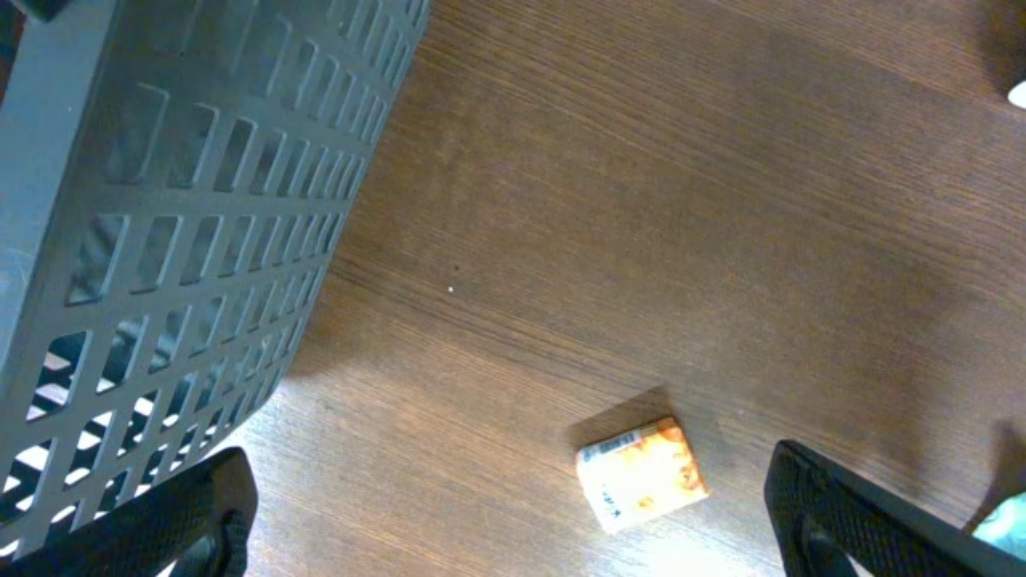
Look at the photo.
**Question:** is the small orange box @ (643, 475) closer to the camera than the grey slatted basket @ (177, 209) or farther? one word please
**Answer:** farther

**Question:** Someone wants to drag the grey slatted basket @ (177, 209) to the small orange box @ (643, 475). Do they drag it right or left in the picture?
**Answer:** right

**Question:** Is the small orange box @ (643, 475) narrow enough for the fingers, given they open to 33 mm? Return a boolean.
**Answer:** false

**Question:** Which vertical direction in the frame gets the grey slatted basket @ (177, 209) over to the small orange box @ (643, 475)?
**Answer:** down

